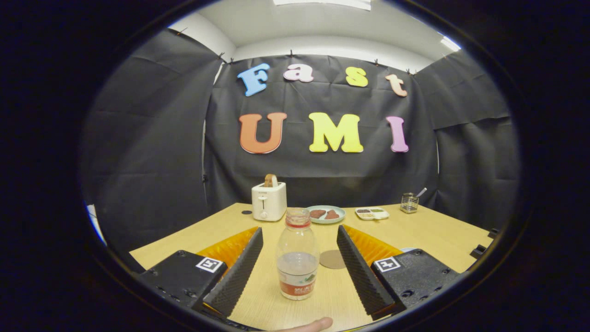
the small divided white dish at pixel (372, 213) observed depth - 63.3 cm
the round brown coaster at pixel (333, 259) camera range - 31.1 cm
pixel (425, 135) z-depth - 85.1 cm
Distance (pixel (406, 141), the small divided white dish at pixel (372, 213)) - 67.2 cm
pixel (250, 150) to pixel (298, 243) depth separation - 72.3 cm
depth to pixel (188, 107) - 66.5 cm
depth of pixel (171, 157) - 60.8 cm
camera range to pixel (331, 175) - 86.1 cm
